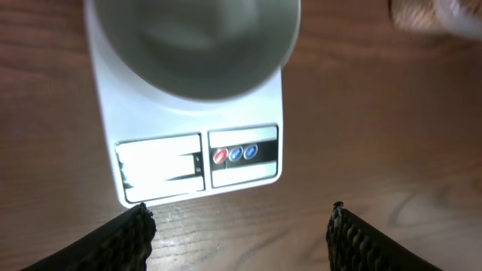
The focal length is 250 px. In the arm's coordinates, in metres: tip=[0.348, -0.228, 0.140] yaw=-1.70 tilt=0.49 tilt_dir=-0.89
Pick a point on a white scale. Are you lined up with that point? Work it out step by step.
White scale: pixel (194, 149)
Going straight down, the gripper lands at: (191, 160)
Error right in the picture ≈ 0.003 m
Error up in the picture ≈ 0.009 m
Picture right, in the arm's axes = (cos(yaw), sin(yaw)) = (cos(-1.70), sin(-1.70)) = (-0.129, -0.992)
Picture up, in the arm's axes = (-sin(yaw), cos(yaw)) = (0.992, -0.129)
Move = error right × picture right + error up × picture up = 0.003 × (-0.129, -0.992) + 0.009 × (0.992, -0.129) = (0.009, -0.004) m
Target = tip + move = (0.348, -0.228) + (0.009, -0.004) = (0.357, -0.232) m
Distance to move = √(0.009² + (-0.004)²) = 0.010 m
Lined up (within 0.02 m)? 0.010 < 0.02, so yes
